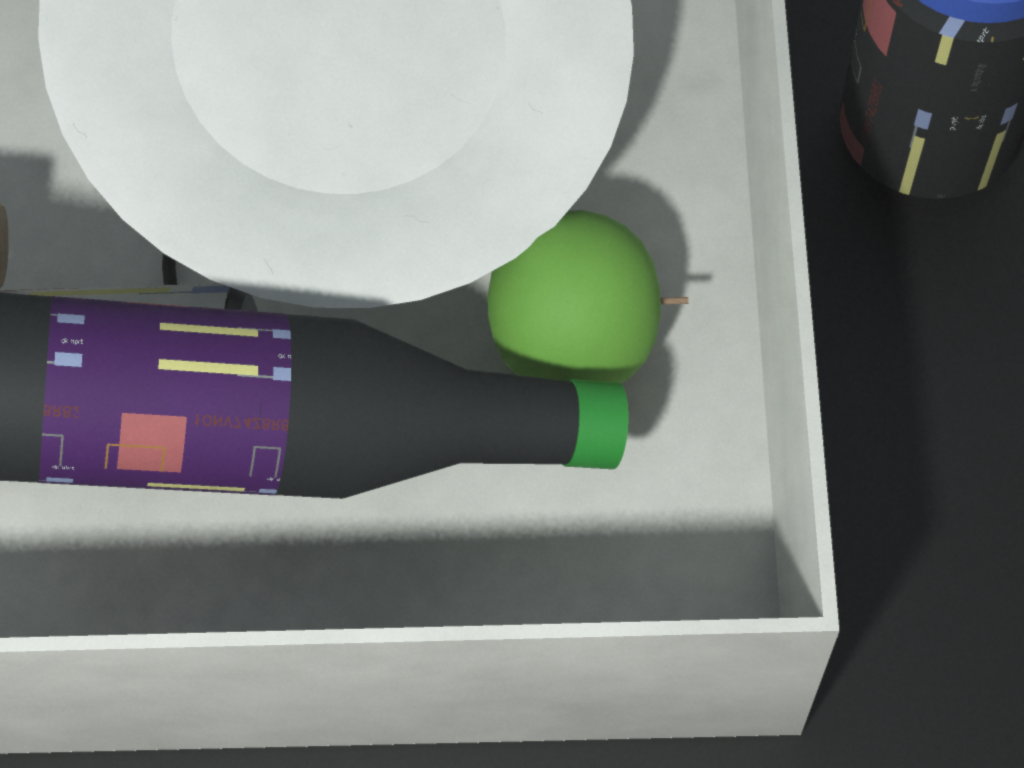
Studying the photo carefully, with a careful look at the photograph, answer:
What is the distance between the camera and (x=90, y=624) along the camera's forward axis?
695mm

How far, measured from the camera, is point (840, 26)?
2.600ft

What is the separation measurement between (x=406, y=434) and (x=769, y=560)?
0.15 meters

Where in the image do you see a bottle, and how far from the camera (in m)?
(267, 403), 0.607 m

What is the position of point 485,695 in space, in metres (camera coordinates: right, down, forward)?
(-0.008, 0.100, 0.619)

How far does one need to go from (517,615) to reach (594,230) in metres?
0.14

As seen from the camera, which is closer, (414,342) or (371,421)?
(371,421)

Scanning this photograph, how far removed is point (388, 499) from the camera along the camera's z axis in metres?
0.71

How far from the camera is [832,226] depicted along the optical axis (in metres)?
0.75

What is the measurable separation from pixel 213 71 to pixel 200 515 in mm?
162

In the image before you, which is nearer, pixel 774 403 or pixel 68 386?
pixel 68 386

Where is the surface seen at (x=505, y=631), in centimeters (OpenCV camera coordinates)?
(-0.2, 7.2, 56.5)

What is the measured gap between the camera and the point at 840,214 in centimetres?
75.6

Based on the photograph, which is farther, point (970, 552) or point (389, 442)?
point (970, 552)

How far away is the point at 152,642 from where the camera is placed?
1.865ft

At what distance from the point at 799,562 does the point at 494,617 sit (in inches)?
4.84

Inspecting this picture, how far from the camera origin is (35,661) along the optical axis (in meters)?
0.58

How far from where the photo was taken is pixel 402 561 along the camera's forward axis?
699 millimetres
